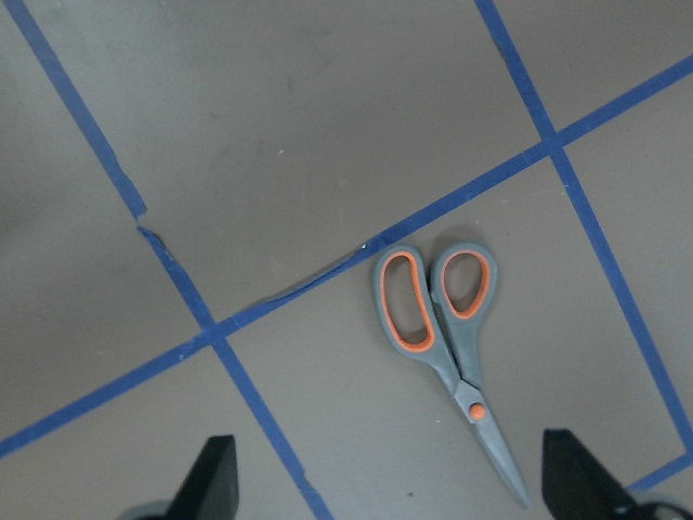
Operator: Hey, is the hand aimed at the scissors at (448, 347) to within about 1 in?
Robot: No.
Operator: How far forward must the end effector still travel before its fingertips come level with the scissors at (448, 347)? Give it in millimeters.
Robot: 153 mm.
